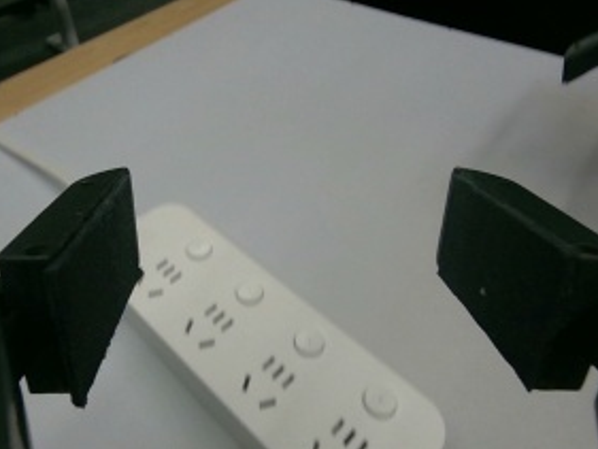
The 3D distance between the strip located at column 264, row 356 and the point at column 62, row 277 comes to 0.17 metres.
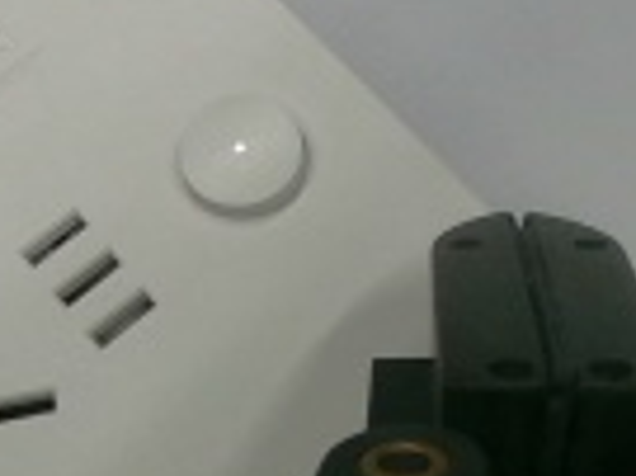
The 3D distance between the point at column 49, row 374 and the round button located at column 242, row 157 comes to 0.03 metres.
